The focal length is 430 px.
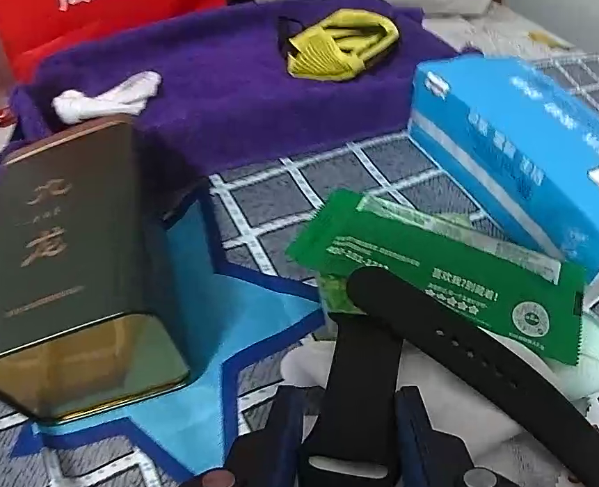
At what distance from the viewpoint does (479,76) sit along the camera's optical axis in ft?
0.716

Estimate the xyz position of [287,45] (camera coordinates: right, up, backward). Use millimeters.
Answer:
(-13, 163, -324)

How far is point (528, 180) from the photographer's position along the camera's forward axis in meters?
0.182

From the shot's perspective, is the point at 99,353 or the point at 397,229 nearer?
the point at 99,353

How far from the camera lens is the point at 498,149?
0.196 meters

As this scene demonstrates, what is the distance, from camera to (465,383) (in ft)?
0.409

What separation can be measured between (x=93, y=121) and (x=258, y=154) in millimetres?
98

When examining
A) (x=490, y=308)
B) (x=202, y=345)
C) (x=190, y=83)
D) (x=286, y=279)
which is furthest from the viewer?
(x=190, y=83)

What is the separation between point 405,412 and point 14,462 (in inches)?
6.58

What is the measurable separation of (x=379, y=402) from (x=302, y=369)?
0.036 meters

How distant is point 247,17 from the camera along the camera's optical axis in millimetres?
367

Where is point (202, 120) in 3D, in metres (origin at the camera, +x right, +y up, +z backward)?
(-0.054, 0.068, -0.224)

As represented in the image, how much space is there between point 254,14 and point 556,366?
38.1cm

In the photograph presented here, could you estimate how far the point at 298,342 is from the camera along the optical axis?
177mm

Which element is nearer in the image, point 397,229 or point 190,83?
point 397,229

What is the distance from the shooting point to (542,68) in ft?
1.099

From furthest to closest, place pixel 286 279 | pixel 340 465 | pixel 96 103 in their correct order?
pixel 96 103, pixel 286 279, pixel 340 465

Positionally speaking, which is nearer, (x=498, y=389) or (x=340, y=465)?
(x=340, y=465)

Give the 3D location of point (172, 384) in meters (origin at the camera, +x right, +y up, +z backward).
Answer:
(-0.053, -0.056, -0.163)

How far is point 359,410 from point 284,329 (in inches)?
2.94

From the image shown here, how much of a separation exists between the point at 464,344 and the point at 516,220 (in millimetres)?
103

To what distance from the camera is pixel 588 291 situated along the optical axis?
0.167 meters

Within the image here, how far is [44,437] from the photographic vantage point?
5.82 inches
